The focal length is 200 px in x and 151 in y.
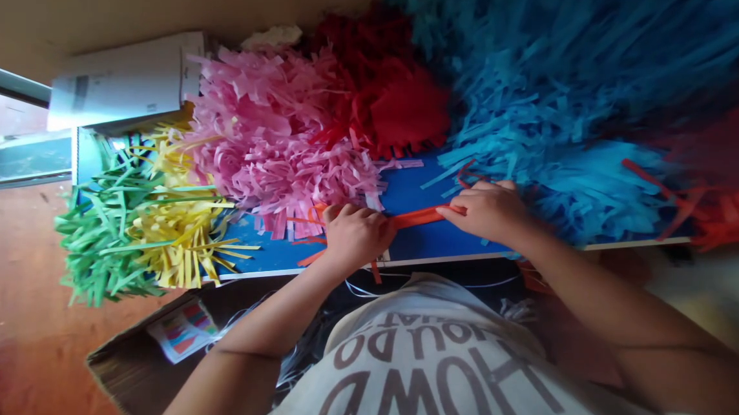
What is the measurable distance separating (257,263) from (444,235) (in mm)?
325

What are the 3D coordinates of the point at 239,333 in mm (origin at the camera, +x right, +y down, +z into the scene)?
(-165, 214, 278)

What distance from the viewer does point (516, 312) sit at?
1.131ft

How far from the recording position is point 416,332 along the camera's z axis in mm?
229

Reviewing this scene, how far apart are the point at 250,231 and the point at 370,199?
0.745 ft

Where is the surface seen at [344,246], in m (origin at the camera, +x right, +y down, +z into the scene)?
(-0.032, 0.068, 0.277)

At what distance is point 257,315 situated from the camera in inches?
11.26

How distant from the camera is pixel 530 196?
28.7 centimetres

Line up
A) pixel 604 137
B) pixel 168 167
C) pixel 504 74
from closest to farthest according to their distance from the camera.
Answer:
pixel 504 74 < pixel 604 137 < pixel 168 167

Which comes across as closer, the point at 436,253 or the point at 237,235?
the point at 436,253

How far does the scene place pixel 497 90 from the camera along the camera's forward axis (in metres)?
0.25

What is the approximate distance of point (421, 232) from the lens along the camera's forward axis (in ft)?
1.04

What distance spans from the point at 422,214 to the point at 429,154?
0.14 metres

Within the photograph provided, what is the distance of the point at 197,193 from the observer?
38.5 cm

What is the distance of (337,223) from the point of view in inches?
11.65

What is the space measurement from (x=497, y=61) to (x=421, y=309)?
0.45m

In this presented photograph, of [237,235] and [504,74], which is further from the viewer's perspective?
[237,235]

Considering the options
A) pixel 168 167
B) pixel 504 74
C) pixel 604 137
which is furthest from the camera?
pixel 168 167

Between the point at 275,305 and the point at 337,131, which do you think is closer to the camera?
the point at 275,305

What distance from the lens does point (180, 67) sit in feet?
1.21

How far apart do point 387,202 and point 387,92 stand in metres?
0.22

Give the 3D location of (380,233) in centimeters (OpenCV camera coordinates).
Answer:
(1.7, 4.8, 29.1)

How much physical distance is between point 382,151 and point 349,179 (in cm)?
8.4
